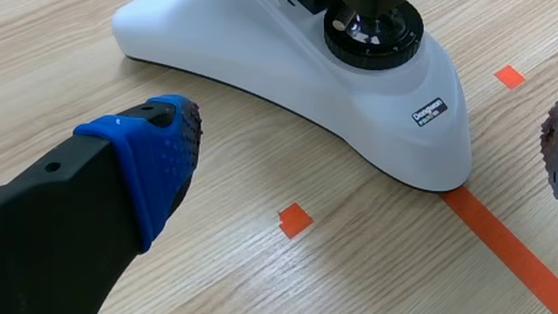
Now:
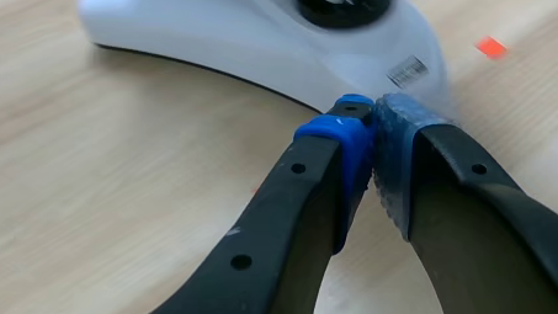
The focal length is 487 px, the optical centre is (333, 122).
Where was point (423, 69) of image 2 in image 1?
[444, 109]
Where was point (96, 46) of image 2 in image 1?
[128, 58]
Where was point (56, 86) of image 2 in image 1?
[89, 96]
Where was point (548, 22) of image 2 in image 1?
out of view
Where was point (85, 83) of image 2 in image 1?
[117, 94]
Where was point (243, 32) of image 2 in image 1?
[273, 60]
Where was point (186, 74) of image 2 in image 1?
[214, 90]
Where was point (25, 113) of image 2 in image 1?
[60, 123]
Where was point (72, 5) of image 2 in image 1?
[102, 10]
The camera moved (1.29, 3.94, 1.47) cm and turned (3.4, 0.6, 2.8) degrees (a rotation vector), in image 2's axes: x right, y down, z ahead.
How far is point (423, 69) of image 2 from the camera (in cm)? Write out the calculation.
In image 1: (444, 109)
Lens distortion: small
Corrected for the turn = (444, 109) rotated by (-3.4, -0.6, -2.8) degrees = (439, 133)
Parallax in y = 133 - 69 = 64 px
Pixels from centre = 133 - 122 = 11 px
Depth = (focal length · move down - pixels from centre · move ahead) / parallax = (487 · 3.94 - 11 · 1.47) / 64 = (1918.78 - 16.17) / 64 = 1902.61 / 64 = 29.7 cm
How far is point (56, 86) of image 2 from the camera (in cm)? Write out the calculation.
In image 1: (89, 96)
Lens distortion: small
Corrected for the turn = (89, 96) rotated by (-3.4, -0.6, -2.8) degrees = (82, 137)
Parallax in y = 137 - 86 = 51 px
Pixels from centre = 137 - 122 = 15 px
Depth = (focal length · move down - pixels from centre · move ahead) / parallax = (487 · 3.94 - 15 · 1.47) / 51 = (1918.78 - 22.05) / 51 = 1896.73 / 51 = 37.2 cm
